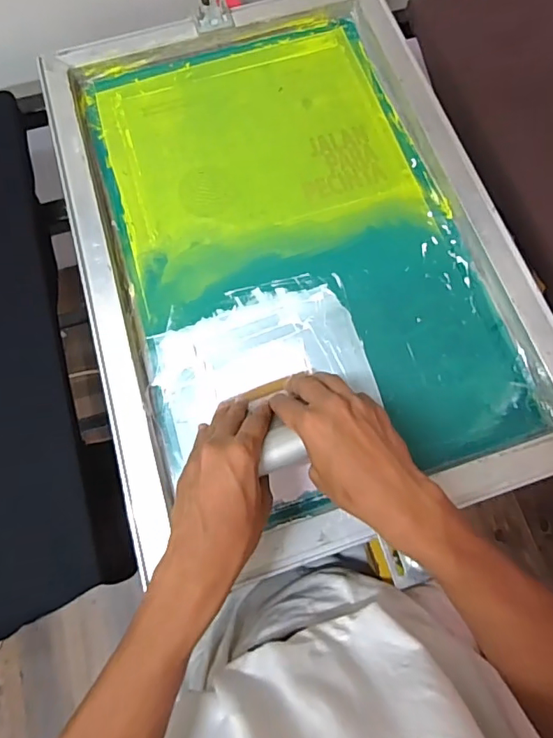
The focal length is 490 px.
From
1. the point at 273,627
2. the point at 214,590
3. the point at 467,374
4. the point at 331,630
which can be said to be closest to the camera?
the point at 214,590

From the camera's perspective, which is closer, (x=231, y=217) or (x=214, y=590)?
(x=214, y=590)

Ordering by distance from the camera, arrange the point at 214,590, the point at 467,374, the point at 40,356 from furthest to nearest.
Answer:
the point at 40,356, the point at 467,374, the point at 214,590

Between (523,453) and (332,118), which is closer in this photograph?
(523,453)

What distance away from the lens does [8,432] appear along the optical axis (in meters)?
0.58

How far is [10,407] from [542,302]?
610mm

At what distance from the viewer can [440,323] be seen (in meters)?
0.54

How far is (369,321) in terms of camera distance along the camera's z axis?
545 mm

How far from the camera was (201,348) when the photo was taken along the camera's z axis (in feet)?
1.76

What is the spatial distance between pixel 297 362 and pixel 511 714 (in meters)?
0.33

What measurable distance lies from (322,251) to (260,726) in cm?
42.6

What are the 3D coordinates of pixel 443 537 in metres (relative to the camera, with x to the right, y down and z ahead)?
(0.112, 0.109, 0.352)

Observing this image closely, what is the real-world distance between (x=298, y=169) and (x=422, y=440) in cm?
34.7

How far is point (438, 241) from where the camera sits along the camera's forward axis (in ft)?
1.85

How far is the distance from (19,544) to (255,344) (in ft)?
1.09

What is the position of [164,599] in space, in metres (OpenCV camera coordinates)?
(-0.074, 0.147, 0.347)

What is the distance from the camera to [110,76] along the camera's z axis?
2.025 feet

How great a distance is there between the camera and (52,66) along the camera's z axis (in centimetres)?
58.9

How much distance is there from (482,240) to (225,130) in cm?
33.8

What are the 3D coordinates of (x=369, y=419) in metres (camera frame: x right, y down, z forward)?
(0.071, 0.035, 0.388)

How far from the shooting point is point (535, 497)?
1.36 meters

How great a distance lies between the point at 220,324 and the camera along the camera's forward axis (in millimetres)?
544

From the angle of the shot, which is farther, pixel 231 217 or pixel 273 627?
pixel 231 217
